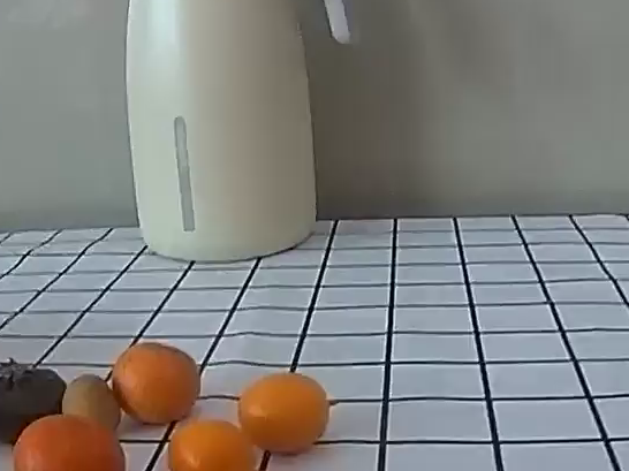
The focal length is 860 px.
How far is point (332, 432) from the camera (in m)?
0.367
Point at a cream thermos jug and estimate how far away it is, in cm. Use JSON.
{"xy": [224, 161], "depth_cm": 57.8}
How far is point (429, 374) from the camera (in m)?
0.414
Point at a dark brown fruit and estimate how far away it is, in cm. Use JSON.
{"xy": [19, 395], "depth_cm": 37.0}
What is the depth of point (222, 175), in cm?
58.1
